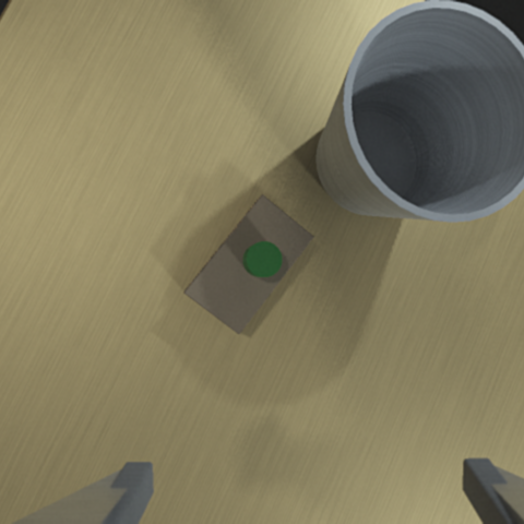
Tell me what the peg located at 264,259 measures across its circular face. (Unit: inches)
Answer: 0.7
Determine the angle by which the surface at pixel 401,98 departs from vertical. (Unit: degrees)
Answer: 8
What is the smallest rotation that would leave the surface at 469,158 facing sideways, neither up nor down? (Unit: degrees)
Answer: 8
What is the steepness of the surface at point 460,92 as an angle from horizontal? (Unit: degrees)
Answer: 82
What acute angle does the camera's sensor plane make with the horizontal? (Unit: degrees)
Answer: 8
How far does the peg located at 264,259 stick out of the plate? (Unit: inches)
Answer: 0.6
